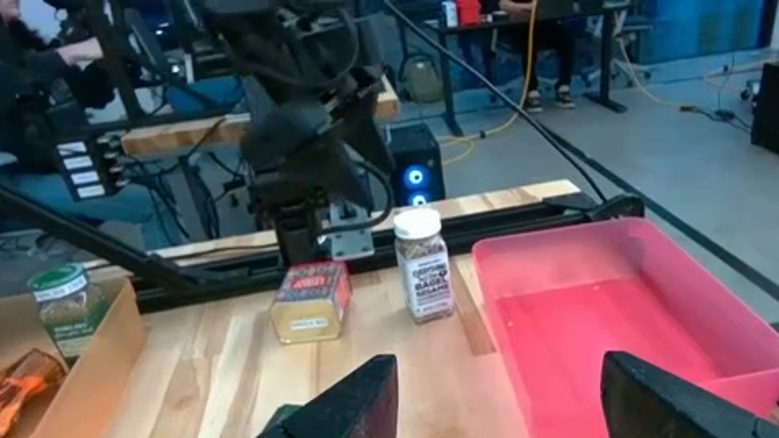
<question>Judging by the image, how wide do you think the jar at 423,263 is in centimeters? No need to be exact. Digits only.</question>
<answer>5</answer>
